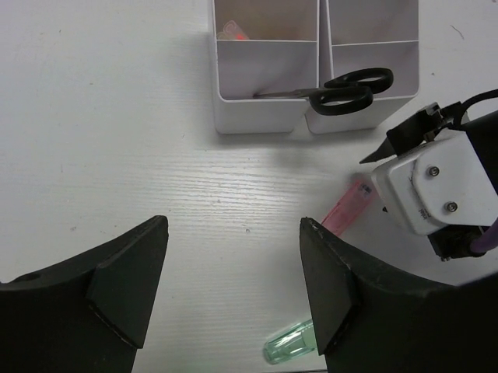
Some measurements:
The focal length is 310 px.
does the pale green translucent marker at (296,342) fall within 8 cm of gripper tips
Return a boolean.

false

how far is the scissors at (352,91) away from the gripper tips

0.152 m

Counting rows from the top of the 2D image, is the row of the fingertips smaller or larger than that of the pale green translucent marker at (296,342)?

smaller

